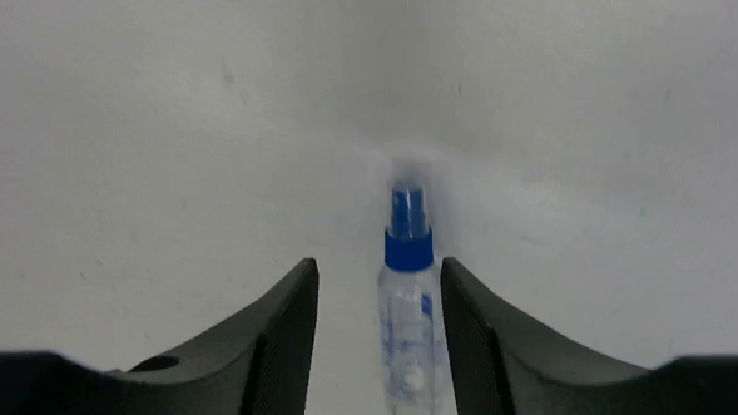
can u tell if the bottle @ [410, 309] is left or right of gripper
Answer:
right
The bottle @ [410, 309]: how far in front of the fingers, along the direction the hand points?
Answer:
3.3 centimetres
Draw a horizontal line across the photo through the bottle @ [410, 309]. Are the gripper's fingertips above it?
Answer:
yes
